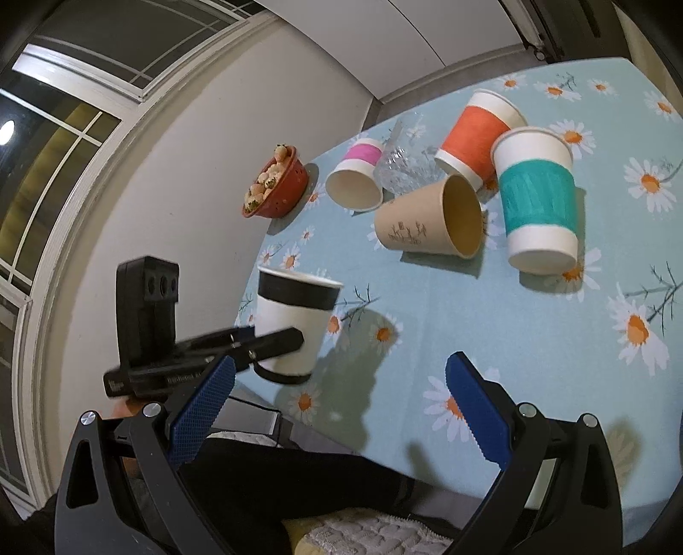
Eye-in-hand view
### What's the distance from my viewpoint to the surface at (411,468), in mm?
170 millimetres

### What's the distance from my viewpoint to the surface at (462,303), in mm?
203 millimetres

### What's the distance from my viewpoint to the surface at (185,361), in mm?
148 millimetres

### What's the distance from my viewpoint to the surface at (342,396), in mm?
255 millimetres

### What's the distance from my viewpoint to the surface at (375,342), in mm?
254 millimetres

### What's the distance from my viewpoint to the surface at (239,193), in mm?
811 millimetres

